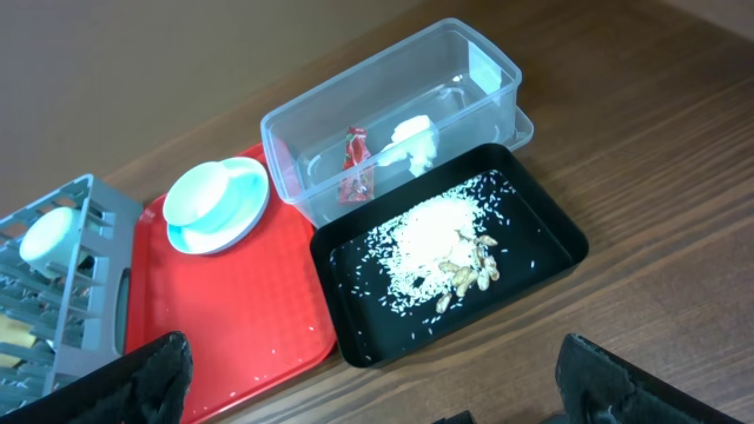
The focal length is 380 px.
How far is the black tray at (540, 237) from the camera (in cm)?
41.4
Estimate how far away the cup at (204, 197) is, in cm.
54.4
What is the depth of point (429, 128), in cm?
43.2
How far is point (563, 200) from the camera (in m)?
0.44
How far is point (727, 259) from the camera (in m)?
0.35
